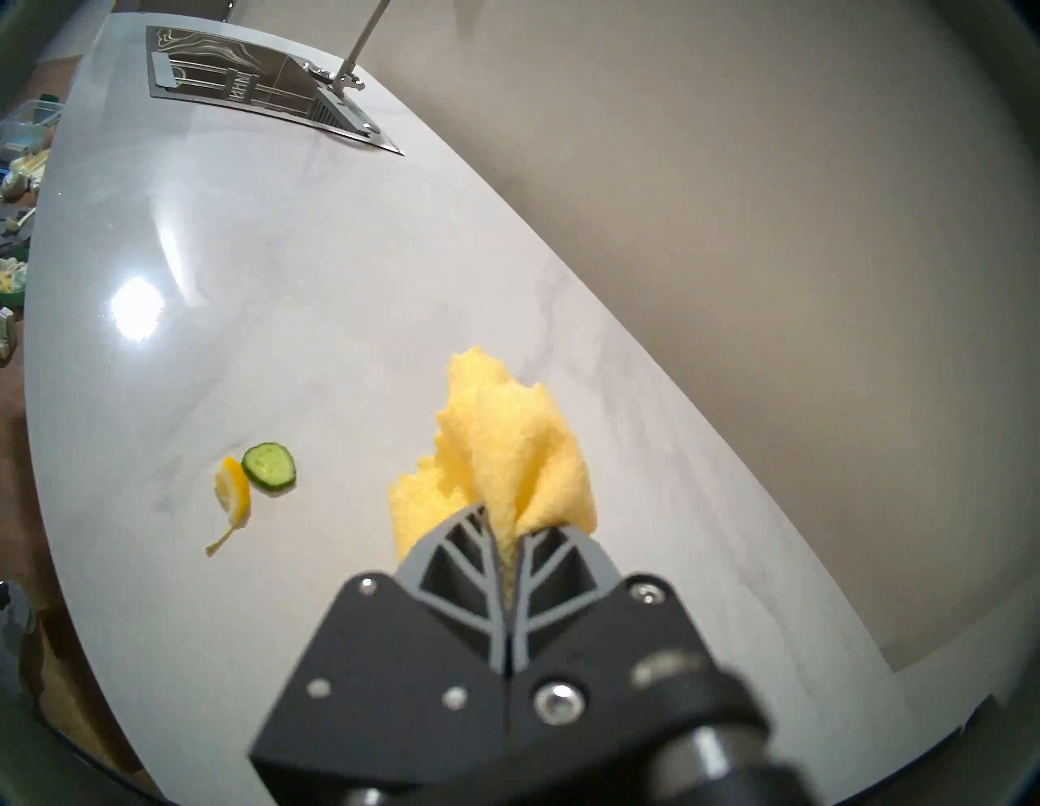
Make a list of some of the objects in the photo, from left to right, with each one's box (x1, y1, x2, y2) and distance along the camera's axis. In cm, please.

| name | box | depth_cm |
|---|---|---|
| stainless steel sink | [146, 26, 402, 154] | 45.7 |
| green cucumber slice | [242, 442, 296, 492] | 21.1 |

